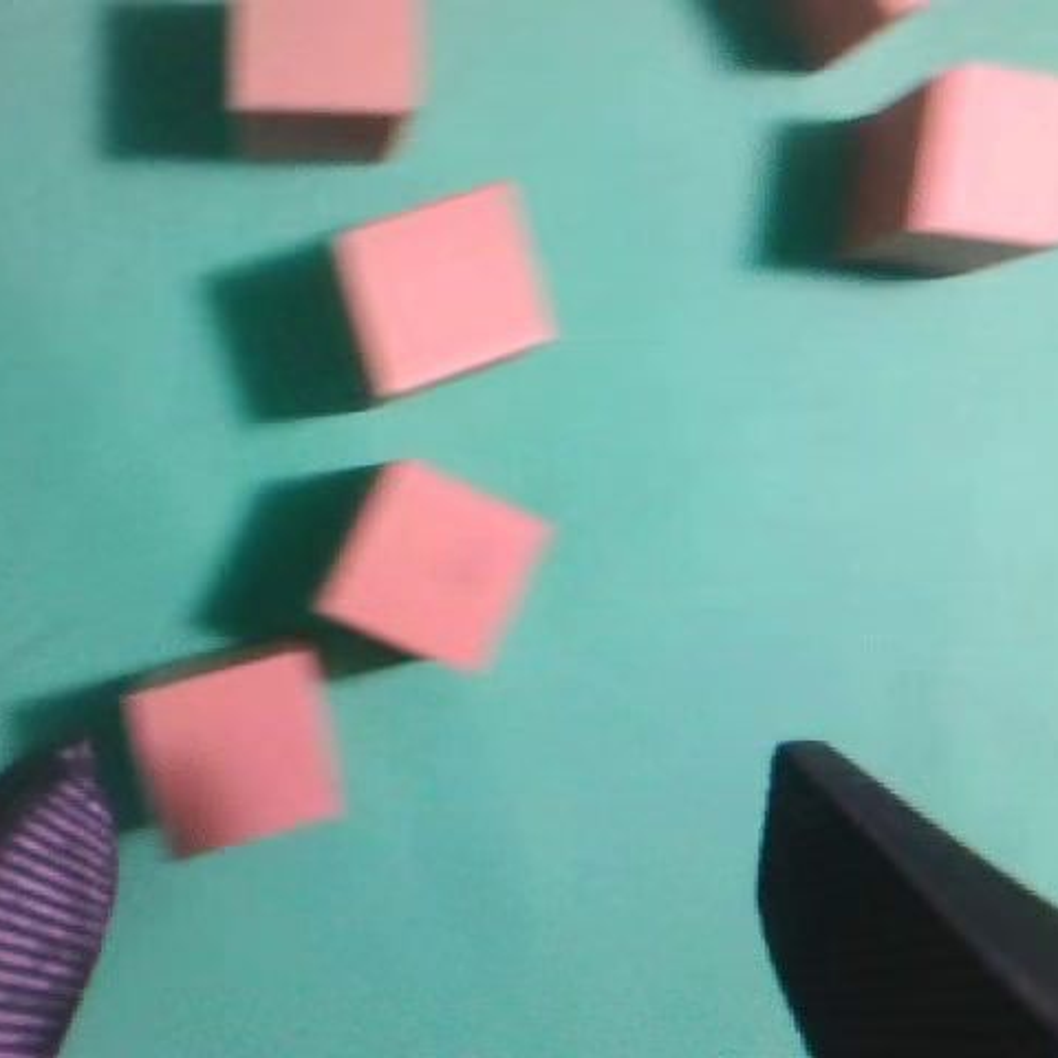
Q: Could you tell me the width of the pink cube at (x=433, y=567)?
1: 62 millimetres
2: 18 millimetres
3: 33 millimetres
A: 3
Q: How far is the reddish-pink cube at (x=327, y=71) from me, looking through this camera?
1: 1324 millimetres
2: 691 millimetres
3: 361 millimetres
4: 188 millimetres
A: 4
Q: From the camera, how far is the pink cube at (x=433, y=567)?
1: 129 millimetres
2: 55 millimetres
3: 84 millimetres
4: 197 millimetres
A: 4
